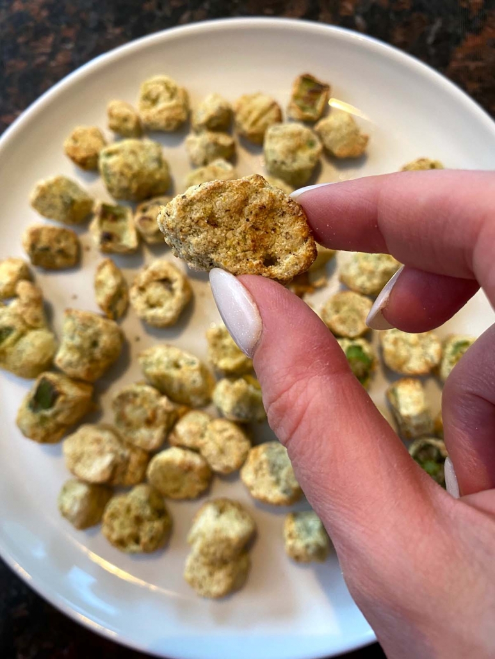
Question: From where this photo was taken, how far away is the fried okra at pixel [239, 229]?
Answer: 4.5 inches

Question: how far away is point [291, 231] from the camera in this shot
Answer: 4.6 inches

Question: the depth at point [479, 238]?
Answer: 3.9 inches

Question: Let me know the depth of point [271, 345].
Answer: 4.2 inches

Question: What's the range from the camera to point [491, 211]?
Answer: 3.8 inches

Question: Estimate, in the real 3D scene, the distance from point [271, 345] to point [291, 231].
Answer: 1.0 inches

